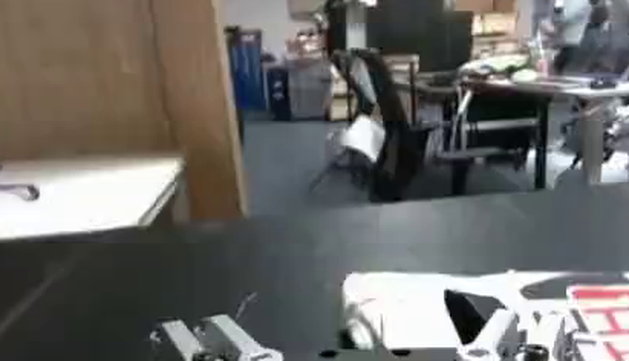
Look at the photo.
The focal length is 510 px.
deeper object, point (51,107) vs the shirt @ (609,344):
point (51,107)
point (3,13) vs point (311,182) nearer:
point (3,13)
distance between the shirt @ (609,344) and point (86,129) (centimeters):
142
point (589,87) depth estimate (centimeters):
175
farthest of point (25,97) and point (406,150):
point (406,150)
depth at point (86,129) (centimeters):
144
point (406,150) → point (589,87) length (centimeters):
69
